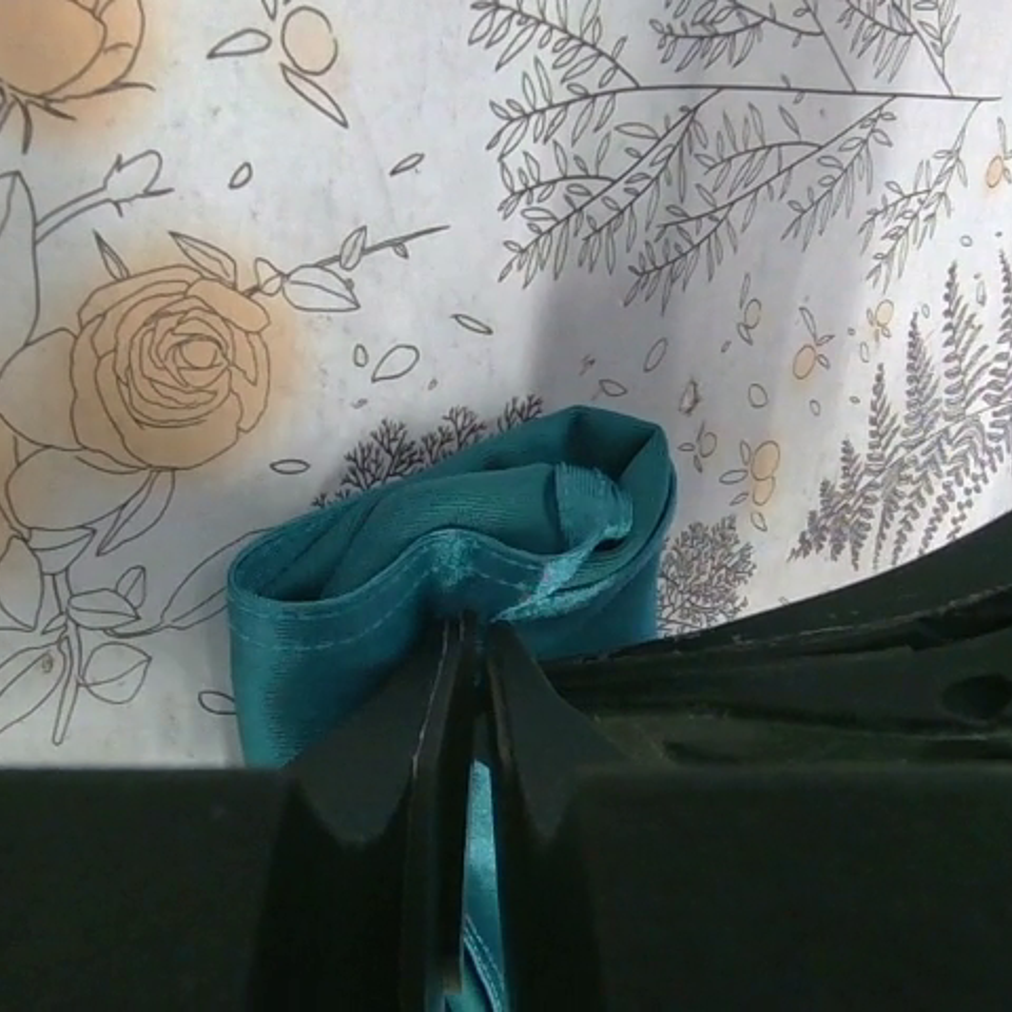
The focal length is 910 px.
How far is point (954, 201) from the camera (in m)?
0.23
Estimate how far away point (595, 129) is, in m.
0.15
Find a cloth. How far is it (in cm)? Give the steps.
Pixel: (515, 536)
Endpoints: (233, 652), (674, 501)
Size in the image = √((674 - 233)² + (652 - 501)²) = 466 px
Real size ≈ 7.5 cm
Distance from the camera = focal length × real size / size in the image = 910 × 7.5 / 466 = 14.6 cm
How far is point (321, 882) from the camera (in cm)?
4.6
